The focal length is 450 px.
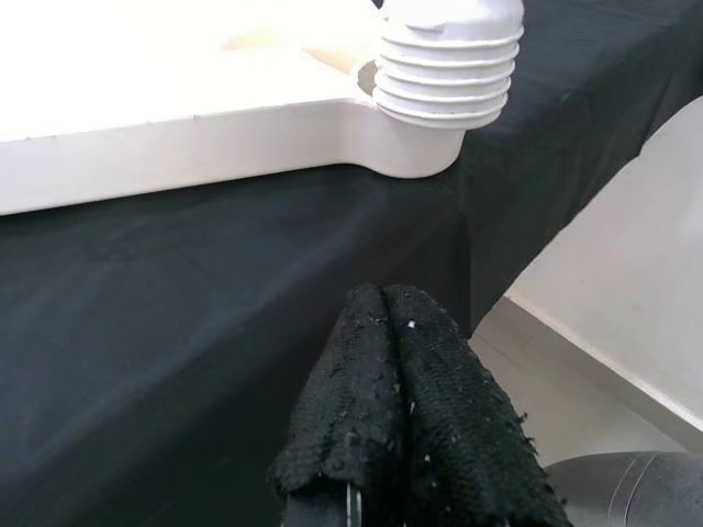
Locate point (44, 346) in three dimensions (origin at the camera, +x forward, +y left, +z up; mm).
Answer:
(178, 126, -35)

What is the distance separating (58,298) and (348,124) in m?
0.15

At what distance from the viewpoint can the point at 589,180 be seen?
34.8 cm

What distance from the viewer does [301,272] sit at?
20.0cm

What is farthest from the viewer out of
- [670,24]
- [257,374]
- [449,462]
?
[670,24]

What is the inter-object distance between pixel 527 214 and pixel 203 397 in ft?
0.74

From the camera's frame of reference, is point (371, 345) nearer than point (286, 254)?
Yes

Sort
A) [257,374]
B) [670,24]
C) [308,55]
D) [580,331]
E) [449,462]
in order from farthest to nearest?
[580,331], [670,24], [308,55], [257,374], [449,462]

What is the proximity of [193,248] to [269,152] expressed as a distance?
61mm

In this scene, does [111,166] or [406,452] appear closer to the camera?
[406,452]

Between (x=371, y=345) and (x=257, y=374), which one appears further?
(x=257, y=374)

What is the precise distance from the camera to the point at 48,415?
0.16 meters

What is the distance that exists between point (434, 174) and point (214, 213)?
4.52 inches

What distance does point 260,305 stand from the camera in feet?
0.63

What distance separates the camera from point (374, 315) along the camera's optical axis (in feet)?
0.27

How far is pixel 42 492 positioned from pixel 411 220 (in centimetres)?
18.5

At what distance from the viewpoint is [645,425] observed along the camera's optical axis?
0.90 m

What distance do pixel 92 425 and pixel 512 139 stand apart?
9.88 inches

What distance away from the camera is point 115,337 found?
0.591ft

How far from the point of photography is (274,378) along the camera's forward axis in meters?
0.19

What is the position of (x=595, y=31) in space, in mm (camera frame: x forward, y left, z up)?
(346, -187, 179)

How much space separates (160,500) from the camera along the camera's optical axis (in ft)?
0.59

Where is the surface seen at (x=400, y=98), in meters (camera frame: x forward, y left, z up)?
(0.187, -0.019, 0.068)
